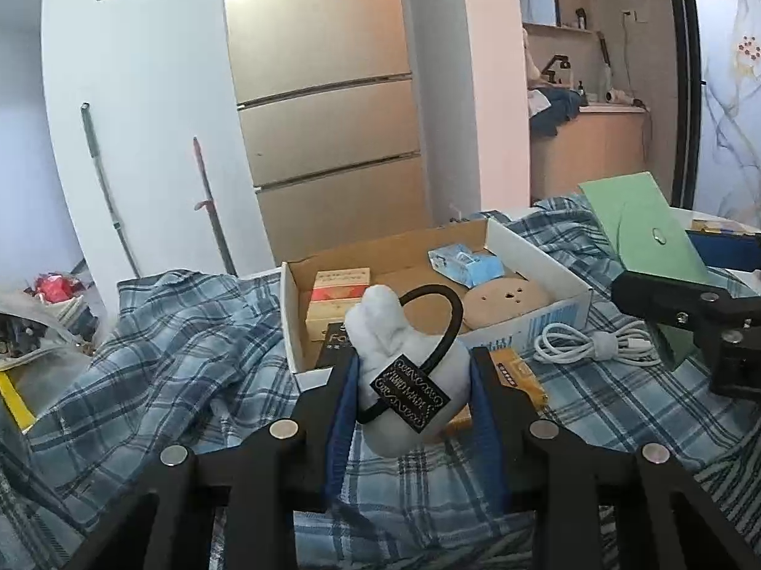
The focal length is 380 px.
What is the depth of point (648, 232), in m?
0.16
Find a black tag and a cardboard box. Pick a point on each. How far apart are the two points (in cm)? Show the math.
Black tag: at (401, 384), depth ≈ 10.3 cm
Cardboard box: at (398, 262), depth ≈ 41.9 cm
Gap in the image plane ≈ 3.5 cm
Depth gap = 41.9 − 10.3 = 31.6 cm
Total distance = √(gap in the image plane² + depth gap²) = √(3.5² + 31.6²) = 31.8 cm
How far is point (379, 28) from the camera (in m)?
0.95
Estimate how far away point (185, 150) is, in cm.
129.3
